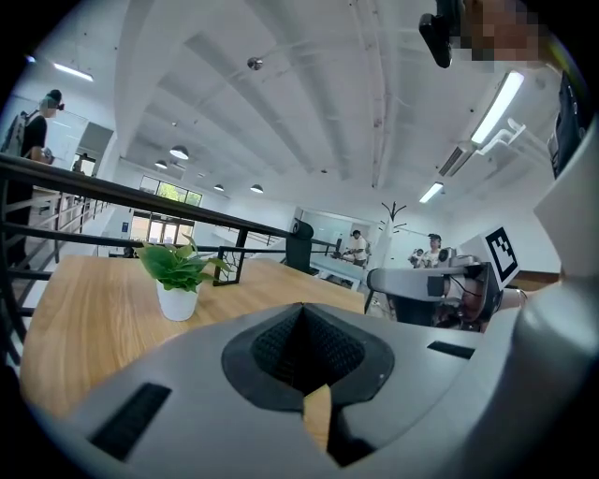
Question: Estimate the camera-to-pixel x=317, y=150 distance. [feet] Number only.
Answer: 13.0

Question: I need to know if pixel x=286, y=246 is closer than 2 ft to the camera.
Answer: No

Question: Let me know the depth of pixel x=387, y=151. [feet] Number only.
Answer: 8.7

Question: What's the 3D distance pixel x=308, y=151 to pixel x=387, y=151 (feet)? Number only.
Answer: 8.0

